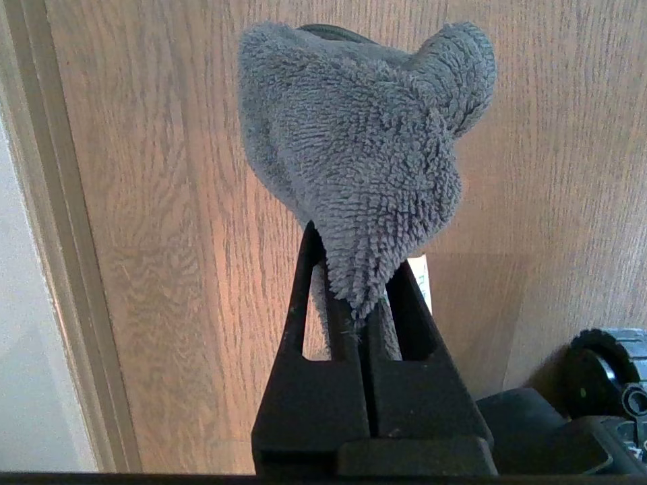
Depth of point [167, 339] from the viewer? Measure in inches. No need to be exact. 21 inches
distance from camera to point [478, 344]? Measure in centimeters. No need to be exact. 55 centimeters
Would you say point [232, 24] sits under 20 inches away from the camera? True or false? true
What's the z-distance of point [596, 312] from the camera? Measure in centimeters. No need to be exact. 53 centimeters
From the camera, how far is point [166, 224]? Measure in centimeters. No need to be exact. 47 centimeters
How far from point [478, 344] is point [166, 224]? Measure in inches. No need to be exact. 16 inches
